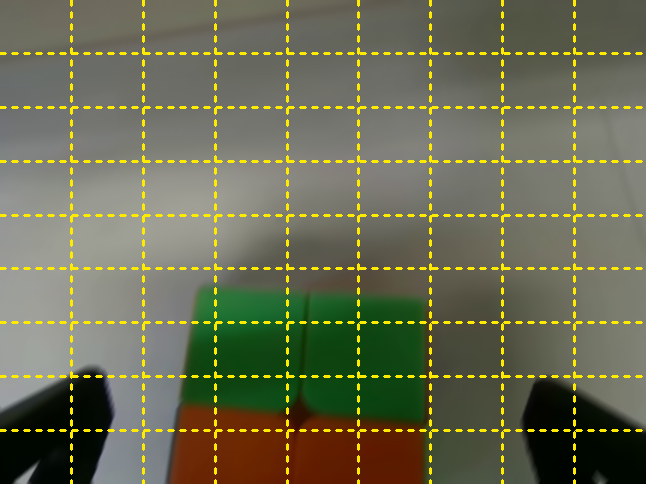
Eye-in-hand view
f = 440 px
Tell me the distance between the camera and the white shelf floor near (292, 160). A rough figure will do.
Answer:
7 in.
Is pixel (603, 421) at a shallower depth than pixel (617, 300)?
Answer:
Yes.
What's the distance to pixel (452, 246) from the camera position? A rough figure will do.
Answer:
6 in.
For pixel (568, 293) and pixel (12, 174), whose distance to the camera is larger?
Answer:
Pixel (12, 174).
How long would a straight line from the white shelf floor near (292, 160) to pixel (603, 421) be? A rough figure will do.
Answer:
5 in.
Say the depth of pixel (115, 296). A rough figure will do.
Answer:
6 in.
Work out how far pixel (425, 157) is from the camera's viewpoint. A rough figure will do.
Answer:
7 in.
